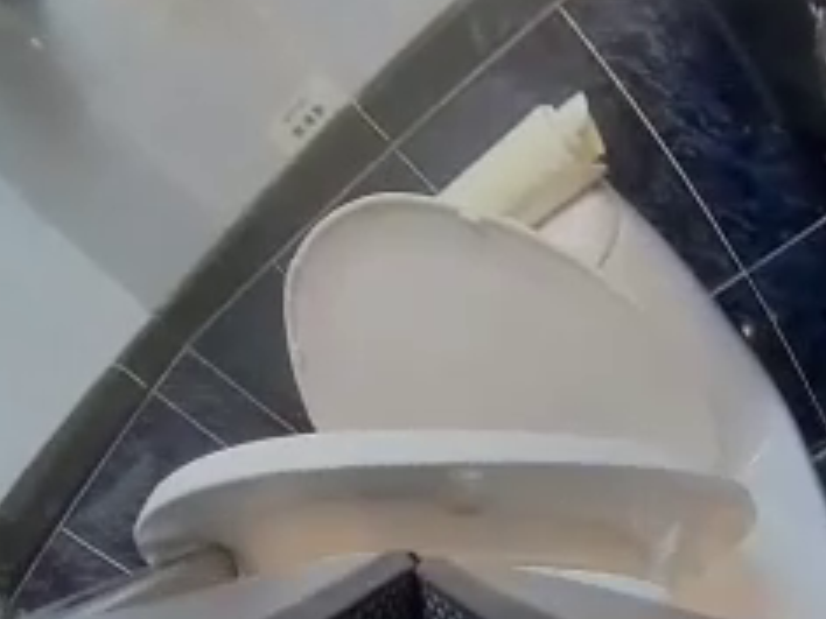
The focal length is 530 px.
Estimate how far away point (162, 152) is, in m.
0.611
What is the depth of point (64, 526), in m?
0.495
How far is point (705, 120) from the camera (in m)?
0.521
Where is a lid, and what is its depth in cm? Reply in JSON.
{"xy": [432, 312], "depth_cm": 45.0}
